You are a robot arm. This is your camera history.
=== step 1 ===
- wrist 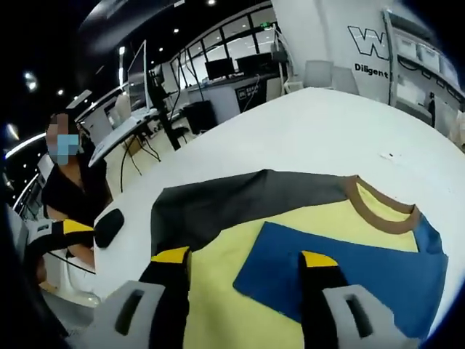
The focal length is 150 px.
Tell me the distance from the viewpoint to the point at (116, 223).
8.8 inches.
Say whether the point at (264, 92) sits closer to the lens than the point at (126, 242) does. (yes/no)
No.
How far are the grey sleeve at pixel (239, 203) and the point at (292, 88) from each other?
82.2 inches.
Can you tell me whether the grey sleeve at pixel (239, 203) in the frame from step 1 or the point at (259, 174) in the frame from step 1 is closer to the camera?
The grey sleeve at pixel (239, 203) in the frame from step 1.
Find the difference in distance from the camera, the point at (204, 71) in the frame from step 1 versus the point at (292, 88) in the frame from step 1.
85.3 inches.
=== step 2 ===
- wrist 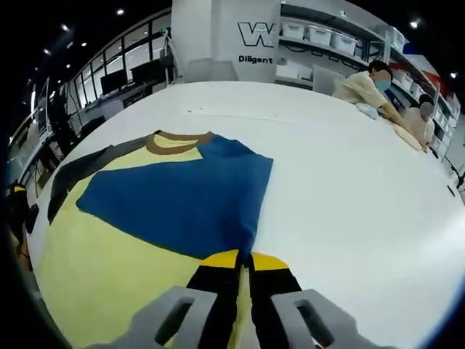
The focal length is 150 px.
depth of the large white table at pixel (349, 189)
7.1 inches.
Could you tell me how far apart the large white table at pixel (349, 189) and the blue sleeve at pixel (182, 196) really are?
8.7 inches.
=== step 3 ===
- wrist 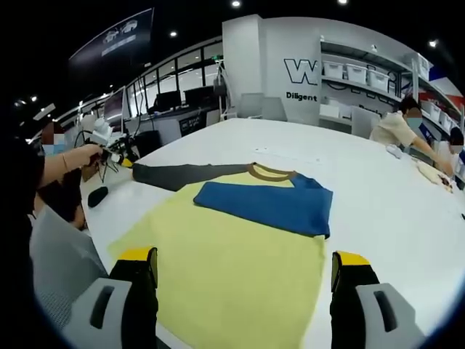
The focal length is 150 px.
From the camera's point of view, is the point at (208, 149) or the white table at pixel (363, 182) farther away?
The point at (208, 149).
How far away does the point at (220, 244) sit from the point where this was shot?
9.5 inches.
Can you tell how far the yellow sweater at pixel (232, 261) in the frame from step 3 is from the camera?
8.4 inches.
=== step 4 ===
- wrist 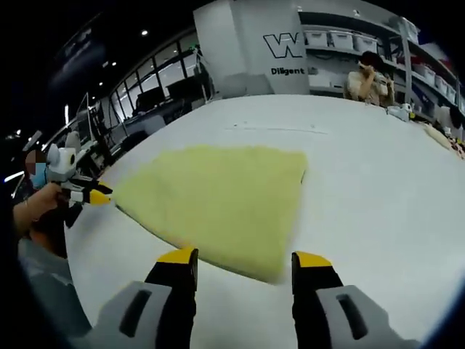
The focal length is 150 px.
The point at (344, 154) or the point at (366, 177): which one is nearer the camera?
The point at (366, 177).
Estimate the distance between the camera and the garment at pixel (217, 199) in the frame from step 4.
8.2 inches.
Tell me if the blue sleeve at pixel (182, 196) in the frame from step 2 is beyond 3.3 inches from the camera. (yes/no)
Yes.
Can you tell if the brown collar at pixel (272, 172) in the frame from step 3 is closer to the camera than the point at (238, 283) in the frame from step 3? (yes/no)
No.
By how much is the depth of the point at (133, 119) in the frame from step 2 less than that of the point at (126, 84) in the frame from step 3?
134.4 inches.
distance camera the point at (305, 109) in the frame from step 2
16.0 inches.
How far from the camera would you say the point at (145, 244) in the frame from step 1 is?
7.6 inches.
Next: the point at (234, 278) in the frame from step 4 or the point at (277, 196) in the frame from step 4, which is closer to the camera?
The point at (234, 278) in the frame from step 4.
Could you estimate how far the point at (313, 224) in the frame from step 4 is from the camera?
6.1 inches.
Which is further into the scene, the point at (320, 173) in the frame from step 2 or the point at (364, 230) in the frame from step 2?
The point at (320, 173) in the frame from step 2.
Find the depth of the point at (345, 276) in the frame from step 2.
4.0 inches.
